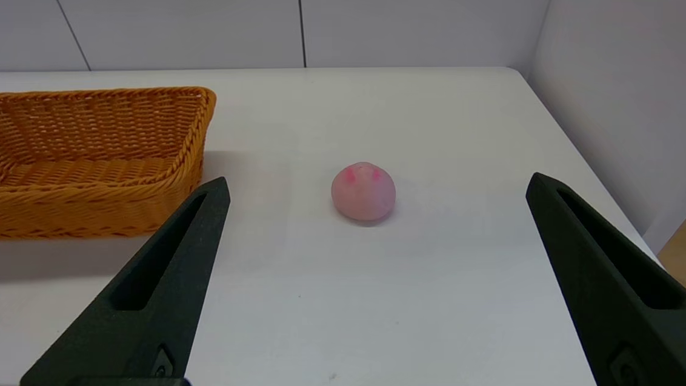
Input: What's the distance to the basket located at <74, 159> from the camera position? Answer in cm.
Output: 50.7
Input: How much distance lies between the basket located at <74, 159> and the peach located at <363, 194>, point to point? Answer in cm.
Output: 39.1
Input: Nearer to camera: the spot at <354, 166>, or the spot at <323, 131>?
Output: spot at <354, 166>
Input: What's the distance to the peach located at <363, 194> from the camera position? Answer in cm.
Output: 39.4
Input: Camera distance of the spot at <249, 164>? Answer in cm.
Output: 49.7
